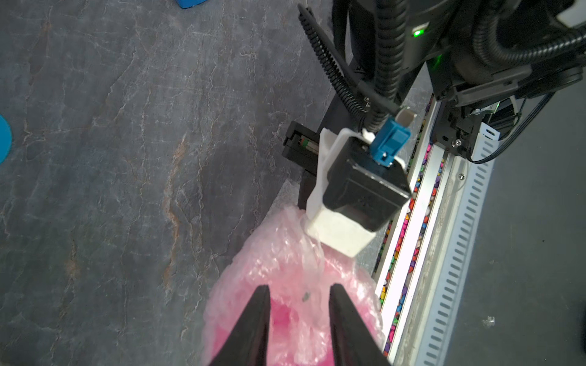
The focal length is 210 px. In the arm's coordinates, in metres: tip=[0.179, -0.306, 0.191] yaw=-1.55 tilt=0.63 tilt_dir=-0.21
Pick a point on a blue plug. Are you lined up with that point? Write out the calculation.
Blue plug: at (391, 142)
Where the gripper would land, going straight down: (273, 242)
Offset right in the picture ≈ 0.039 m
Offset up in the picture ≈ 0.064 m
Picture right, in the arm's axes = (cos(yaw), sin(yaw)) = (cos(-1.55), sin(-1.55)) = (0.021, -1.000)
Picture up, in the arm's axes = (-sin(yaw), cos(yaw)) = (1.000, 0.021)
Move = offset right * picture right + offset up * picture up = 0.039 * (0.021, -1.000) + 0.064 * (1.000, 0.021) = (0.065, -0.038) m
Goal = tip + move = (0.179, -0.306) + (0.065, -0.038) = (0.244, -0.344) m
Length of the move = sqrt(0.065^2 + (-0.038)^2) = 0.075 m
Lined up (within 0.02 m)? 0.075 >= 0.02, so no
